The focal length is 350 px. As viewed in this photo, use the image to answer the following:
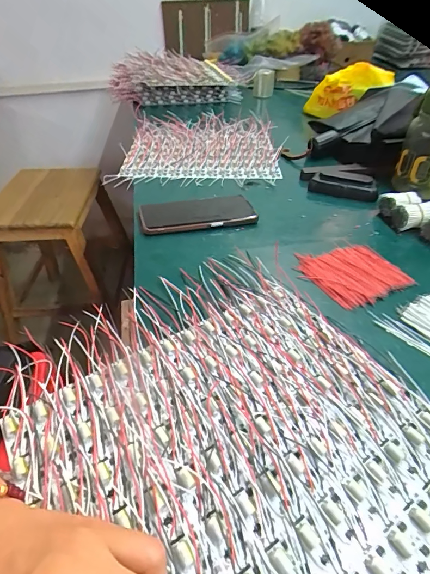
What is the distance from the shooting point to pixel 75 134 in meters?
1.277

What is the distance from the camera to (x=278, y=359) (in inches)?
12.33

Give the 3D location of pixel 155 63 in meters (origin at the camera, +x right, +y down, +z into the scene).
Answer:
(-0.162, -0.607, 0.958)

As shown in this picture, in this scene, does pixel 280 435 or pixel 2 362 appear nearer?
pixel 280 435

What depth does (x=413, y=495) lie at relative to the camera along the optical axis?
0.238 metres

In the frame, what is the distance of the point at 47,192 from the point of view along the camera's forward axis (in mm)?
1111

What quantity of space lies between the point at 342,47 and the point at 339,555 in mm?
1206

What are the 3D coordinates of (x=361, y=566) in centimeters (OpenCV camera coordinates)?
(8.7, 16.5, 20.9)

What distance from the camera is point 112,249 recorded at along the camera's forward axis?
1568 mm

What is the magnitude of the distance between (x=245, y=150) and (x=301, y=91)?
418 mm

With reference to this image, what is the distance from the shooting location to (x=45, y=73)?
1.158m

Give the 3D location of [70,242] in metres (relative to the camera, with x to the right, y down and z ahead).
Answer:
(-0.385, -0.120, 0.939)

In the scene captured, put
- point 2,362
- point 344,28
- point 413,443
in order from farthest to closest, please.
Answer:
point 344,28, point 2,362, point 413,443

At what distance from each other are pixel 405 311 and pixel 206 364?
216 mm

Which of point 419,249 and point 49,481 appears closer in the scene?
point 49,481

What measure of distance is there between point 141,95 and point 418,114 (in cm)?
69.4

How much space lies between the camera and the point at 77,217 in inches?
42.63

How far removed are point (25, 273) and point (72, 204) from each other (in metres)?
0.700

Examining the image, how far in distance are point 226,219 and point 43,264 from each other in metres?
1.203

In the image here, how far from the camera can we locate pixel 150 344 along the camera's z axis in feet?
1.065

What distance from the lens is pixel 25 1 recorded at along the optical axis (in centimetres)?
104.0

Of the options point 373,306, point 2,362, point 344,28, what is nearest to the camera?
point 373,306

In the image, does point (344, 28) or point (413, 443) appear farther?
point (344, 28)
